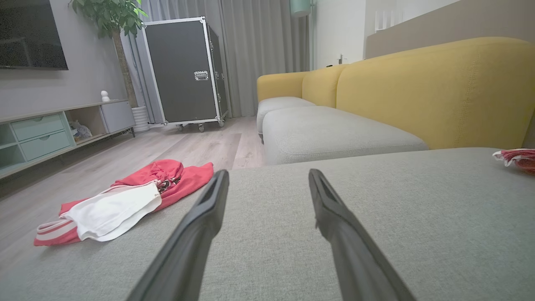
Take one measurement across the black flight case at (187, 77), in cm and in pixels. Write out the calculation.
Physical span: about 119.6 cm
Endpoints: (178, 19), (195, 124)
Span in the image = sqrt((195 - 178)^2 + (124 - 19)^2) = 106 px
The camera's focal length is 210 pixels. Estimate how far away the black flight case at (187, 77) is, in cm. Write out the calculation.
Depth = focal length * physical span / span in the image = 210 * 119.6 / 106 = 236.9 cm
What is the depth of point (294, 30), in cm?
337.5
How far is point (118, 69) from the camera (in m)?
2.940
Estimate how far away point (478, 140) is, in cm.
67.3
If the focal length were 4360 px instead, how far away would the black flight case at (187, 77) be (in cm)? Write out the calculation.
Depth = focal length * physical span / span in the image = 4360 * 119.6 / 106 = 4919.4 cm
